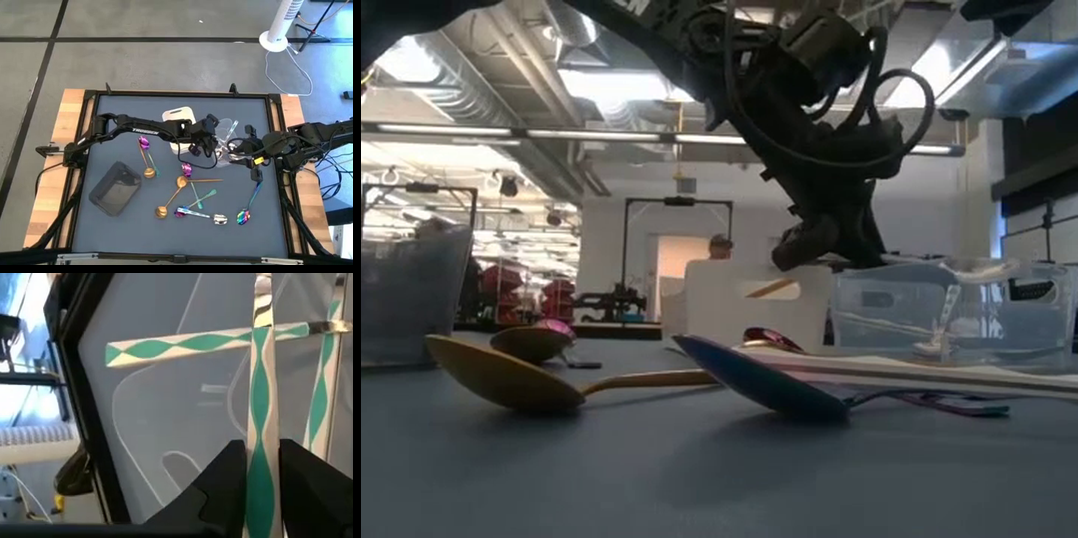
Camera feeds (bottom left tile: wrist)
### How far away from the viewer does pixel x=86, y=351 sit? I need it in inches.
about 16.5 inches

### Compared with pixel x=203, y=492, is pixel x=294, y=408 farther from the camera? (Y/N)
Y

### Work out how far pixel x=293, y=450 is from the camera's viewpoint. I need it in inches.
about 3.7 inches

### Which is further into the scene, pixel x=87, y=453 or pixel x=148, y=341?
pixel x=87, y=453

